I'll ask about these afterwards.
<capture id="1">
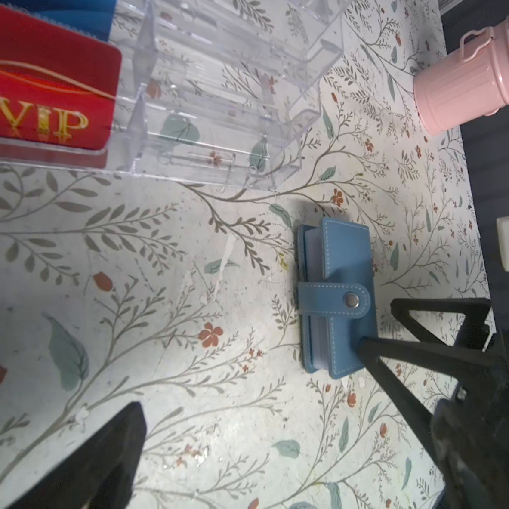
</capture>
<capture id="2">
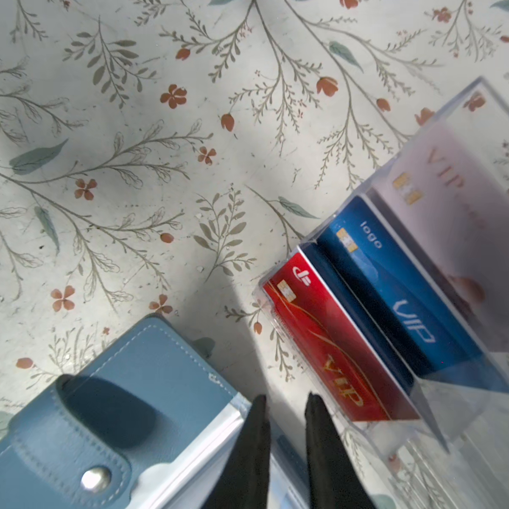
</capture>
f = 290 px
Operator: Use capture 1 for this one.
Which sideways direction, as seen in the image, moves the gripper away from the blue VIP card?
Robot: Right
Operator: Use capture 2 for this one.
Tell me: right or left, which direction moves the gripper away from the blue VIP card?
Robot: Left
